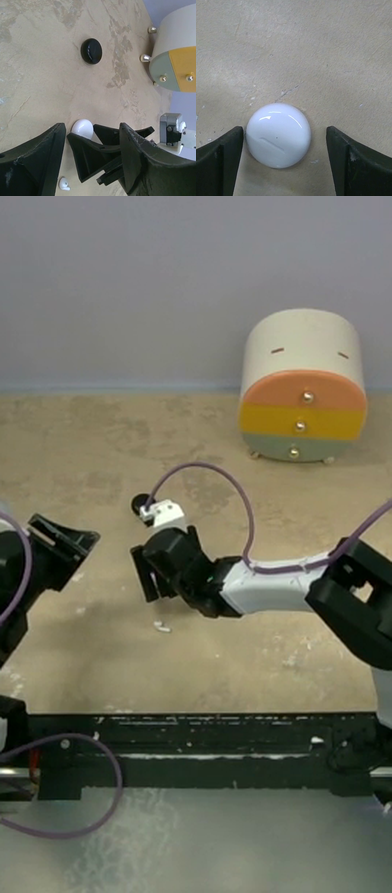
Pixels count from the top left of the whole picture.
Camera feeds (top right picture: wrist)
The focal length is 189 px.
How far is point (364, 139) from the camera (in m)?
0.152
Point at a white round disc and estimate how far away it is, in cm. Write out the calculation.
Position in the image: (279, 136)
Endpoints: (245, 135), (311, 135)
Size in pixels = 311 - 245 = 66 px
Real size: about 5.0 cm
Depth = focal length * real size / size in pixels = 189 * 5.0 / 66 = 14.3 cm
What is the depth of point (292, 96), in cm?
15.4
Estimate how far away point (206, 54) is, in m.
0.157
